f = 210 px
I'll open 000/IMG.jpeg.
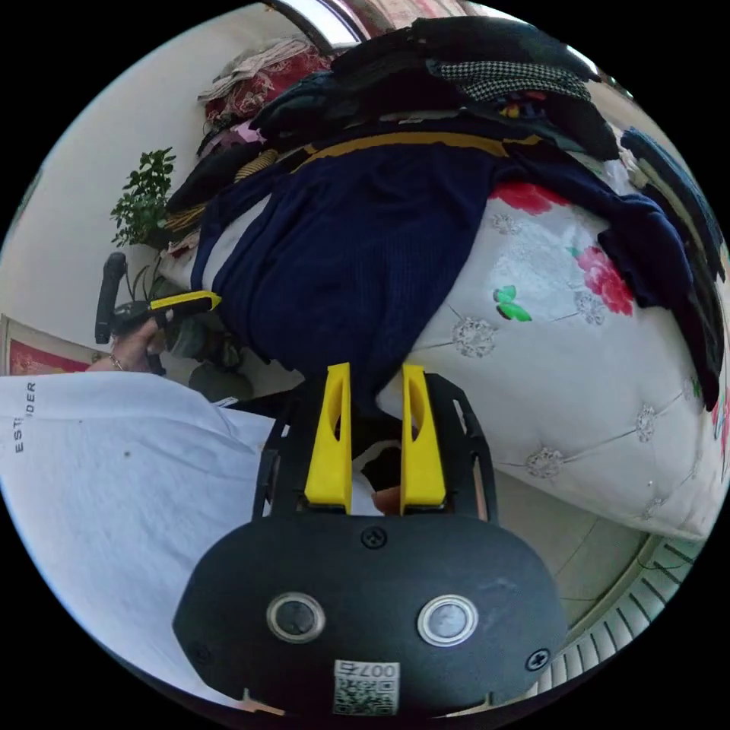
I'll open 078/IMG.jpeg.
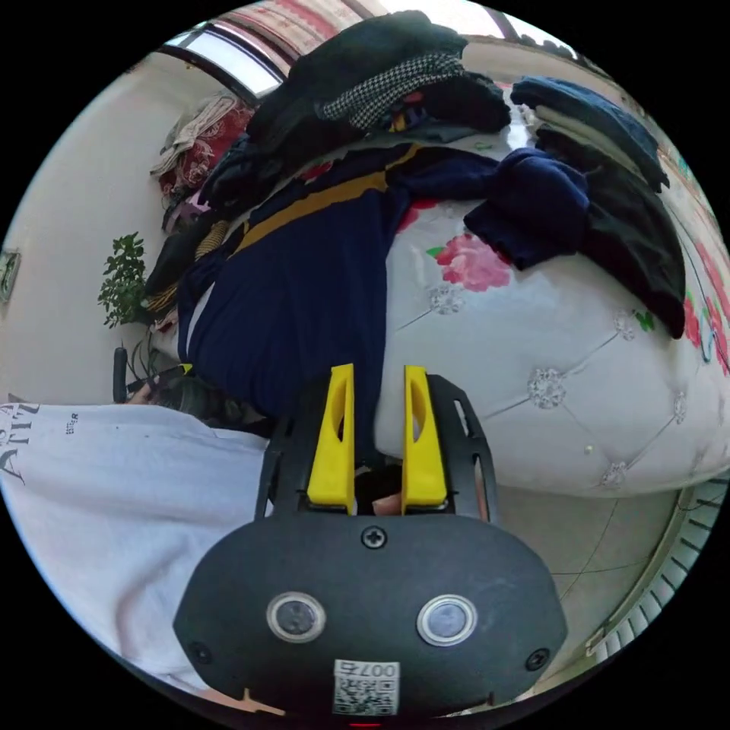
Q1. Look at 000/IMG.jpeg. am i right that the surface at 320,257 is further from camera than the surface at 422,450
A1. yes

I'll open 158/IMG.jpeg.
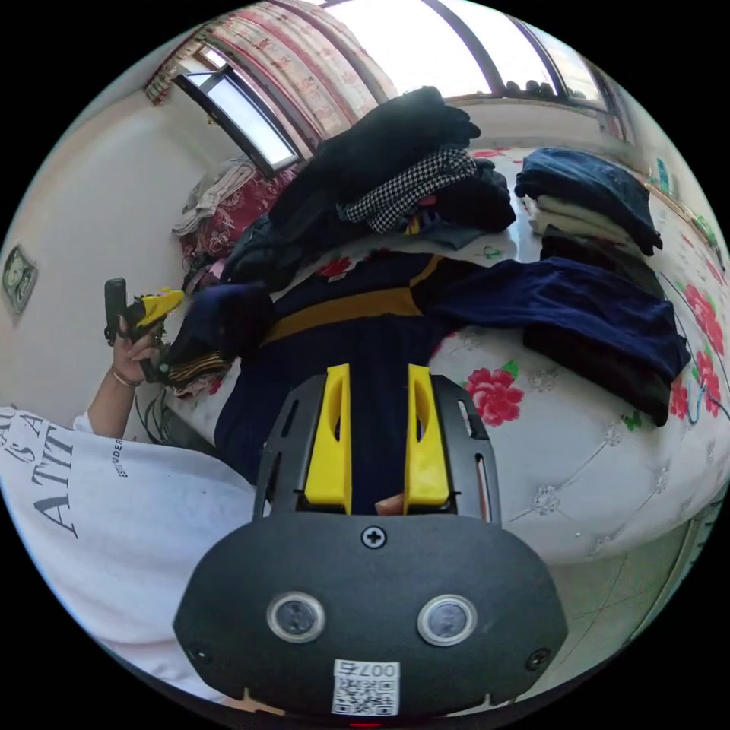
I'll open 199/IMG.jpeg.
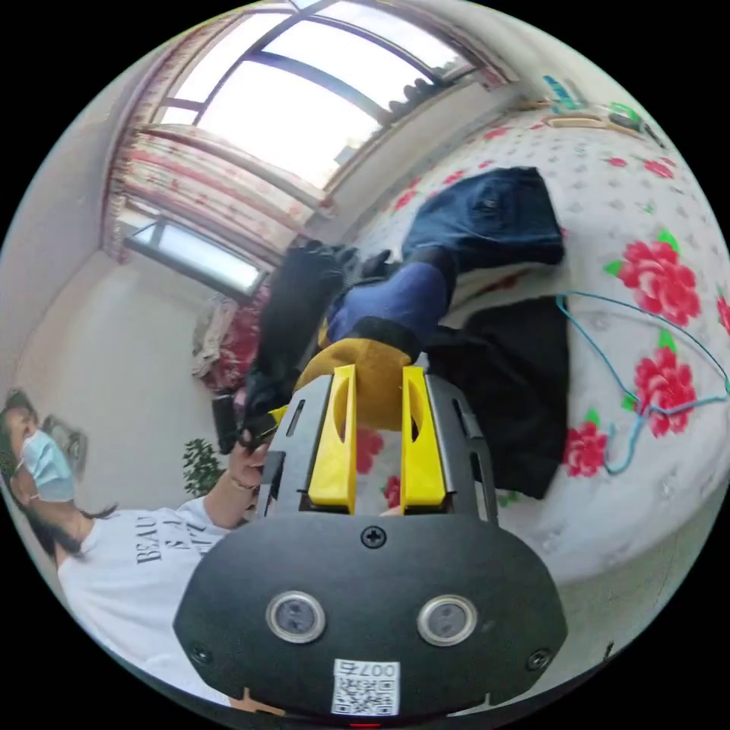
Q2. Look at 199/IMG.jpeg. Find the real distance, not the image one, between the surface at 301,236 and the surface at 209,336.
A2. 103.2 cm

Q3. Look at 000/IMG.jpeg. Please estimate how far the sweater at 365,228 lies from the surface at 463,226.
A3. 10.9 cm

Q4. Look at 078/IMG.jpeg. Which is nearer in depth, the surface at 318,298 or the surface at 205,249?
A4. the surface at 318,298

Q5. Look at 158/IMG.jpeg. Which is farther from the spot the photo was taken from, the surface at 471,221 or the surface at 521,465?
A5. the surface at 471,221

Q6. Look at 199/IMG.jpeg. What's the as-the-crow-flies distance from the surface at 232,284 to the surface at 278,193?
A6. 78.6 cm

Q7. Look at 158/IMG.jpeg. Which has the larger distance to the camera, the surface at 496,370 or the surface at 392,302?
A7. the surface at 392,302

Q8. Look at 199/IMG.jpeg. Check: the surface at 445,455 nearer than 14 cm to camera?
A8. yes

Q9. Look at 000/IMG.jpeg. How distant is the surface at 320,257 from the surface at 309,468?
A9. 23.7 cm

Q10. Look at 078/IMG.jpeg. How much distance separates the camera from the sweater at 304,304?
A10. 27.0 cm

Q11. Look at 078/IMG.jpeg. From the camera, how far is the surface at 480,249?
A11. 18.8 cm

